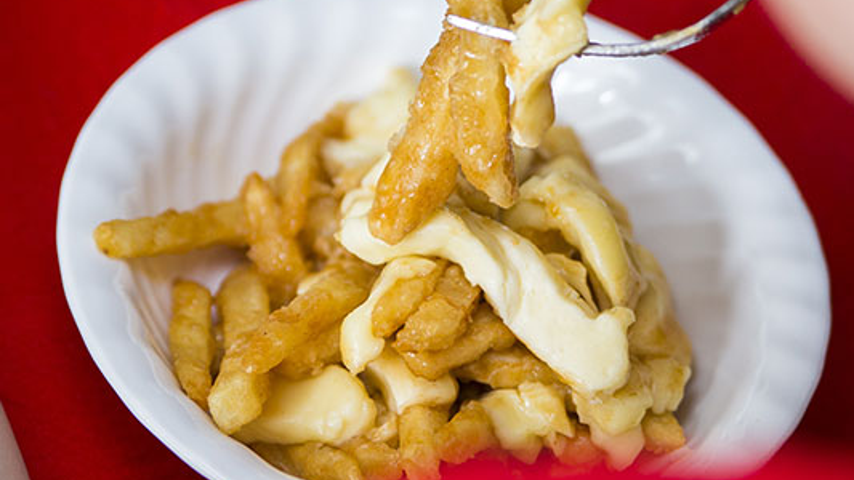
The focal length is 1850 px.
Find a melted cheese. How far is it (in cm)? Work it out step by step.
Position in the image: (510, 290)
Endpoints: (350, 194), (625, 360)
Apparent span = √((625 − 350)² + (360 − 194)²) = 321 px
Real span ≈ 7.8 cm
Distance from the camera = focal length × real span / apparent span = 1850 × 7.8 / 321 = 45.0 cm
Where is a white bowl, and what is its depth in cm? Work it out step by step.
Position in the image: (345, 53)
Endpoints: (69, 162), (825, 271)
Apparent span = √((825 − 69)² + (271 − 162)²) = 764 px
Real span ≈ 21.2 cm
Distance from the camera = focal length × real span / apparent span = 1850 × 21.2 / 764 = 51.3 cm
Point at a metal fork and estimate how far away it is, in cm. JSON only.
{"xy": [644, 45], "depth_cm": 42.4}
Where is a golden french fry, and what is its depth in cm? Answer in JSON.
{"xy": [479, 80], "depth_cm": 42.3}
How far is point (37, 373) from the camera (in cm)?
46.1
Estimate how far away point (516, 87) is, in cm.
41.6
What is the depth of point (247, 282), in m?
0.482
